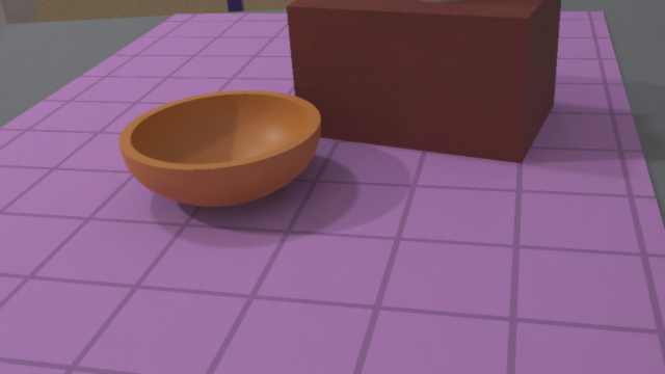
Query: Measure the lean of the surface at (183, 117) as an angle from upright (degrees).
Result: roughly 12 degrees
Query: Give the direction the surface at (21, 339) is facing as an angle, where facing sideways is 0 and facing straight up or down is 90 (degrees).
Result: roughly 90 degrees
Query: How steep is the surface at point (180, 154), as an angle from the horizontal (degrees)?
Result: roughly 40 degrees
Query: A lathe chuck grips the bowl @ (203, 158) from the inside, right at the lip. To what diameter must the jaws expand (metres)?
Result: roughly 0.07 metres
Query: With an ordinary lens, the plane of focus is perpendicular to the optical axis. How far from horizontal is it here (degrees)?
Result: roughly 63 degrees
